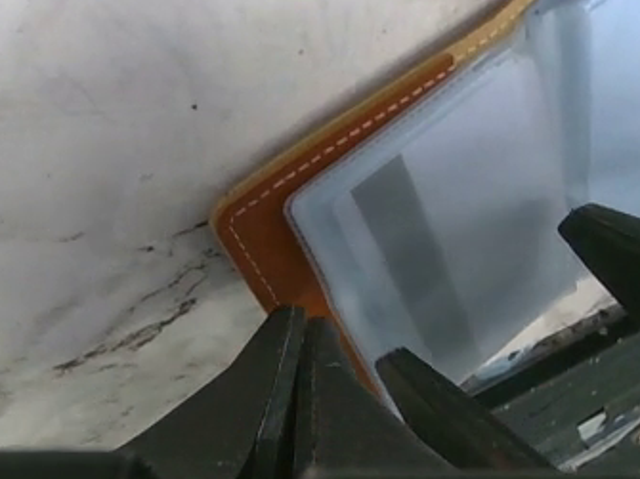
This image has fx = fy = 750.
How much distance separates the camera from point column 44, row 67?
Along the camera's viewing axis, point column 44, row 67 is 11.4 cm out.
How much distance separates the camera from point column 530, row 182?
Along the camera's viewing axis, point column 530, row 182 is 17.9 cm out.
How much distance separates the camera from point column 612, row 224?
Along the camera's viewing axis, point column 612, row 224 is 17.0 cm out.
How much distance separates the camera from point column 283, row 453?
Along the camera's viewing axis, point column 283, row 453 is 8.4 cm out.
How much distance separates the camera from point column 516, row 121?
Along the camera's viewing axis, point column 516, row 121 is 16.5 cm out.
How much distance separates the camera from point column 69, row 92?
Along the camera's viewing axis, point column 69, row 92 is 11.8 cm out.
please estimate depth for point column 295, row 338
The z-distance from the camera to point column 295, row 338 is 12.5 cm.
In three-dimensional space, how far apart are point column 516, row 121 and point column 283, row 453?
Measured in 3D, the distance from point column 516, row 121 to point column 283, row 453 is 10.7 cm.
